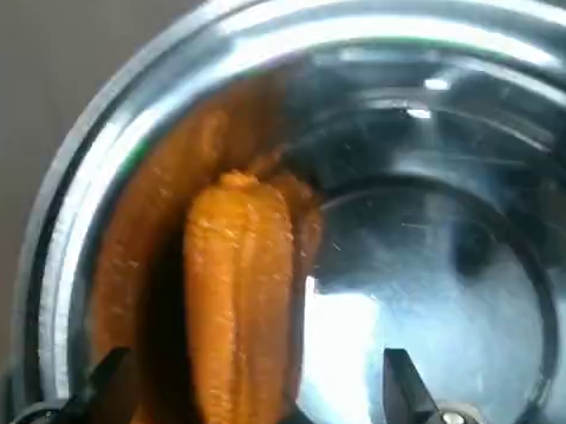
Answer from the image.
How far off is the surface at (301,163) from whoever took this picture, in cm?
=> 21.6
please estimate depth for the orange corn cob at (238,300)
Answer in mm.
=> 192
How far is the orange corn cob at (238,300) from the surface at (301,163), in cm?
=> 7.0
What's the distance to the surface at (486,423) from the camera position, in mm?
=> 214
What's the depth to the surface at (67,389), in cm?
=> 16.8
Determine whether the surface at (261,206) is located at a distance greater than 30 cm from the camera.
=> No.
